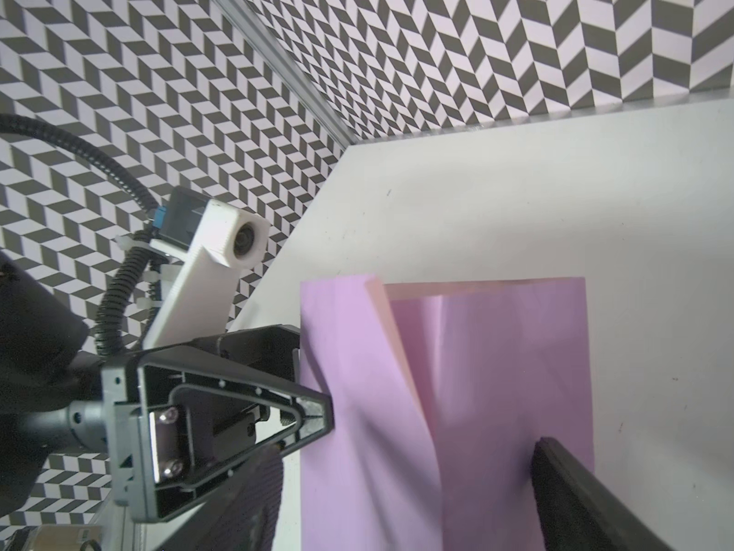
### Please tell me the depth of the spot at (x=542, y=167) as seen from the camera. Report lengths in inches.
Looking through the camera, the spot at (x=542, y=167) is about 11.9in away.

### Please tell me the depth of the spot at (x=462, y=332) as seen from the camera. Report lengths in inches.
Looking through the camera, the spot at (x=462, y=332) is about 3.0in away.

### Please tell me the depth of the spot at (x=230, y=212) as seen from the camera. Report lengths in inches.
Looking through the camera, the spot at (x=230, y=212) is about 7.1in away.

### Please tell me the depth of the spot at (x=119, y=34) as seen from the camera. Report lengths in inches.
Looking through the camera, the spot at (x=119, y=34) is about 20.1in away.

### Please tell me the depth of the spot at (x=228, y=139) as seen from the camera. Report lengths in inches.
Looking through the camera, the spot at (x=228, y=139) is about 24.1in away.

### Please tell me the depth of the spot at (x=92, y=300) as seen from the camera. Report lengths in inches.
Looking through the camera, the spot at (x=92, y=300) is about 21.9in away.

